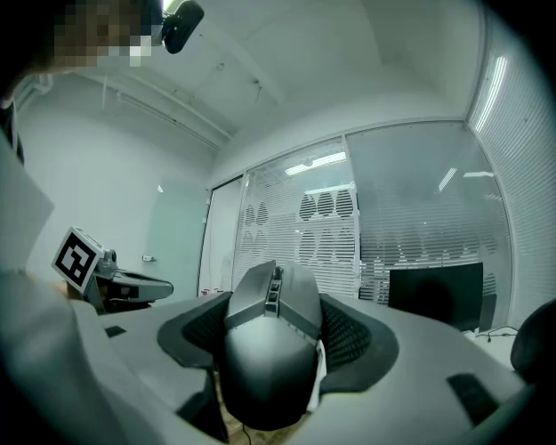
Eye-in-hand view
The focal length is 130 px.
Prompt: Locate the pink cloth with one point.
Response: I can't tell, because I don't see any pink cloth.

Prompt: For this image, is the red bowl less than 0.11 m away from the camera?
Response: I can't spot any red bowl.

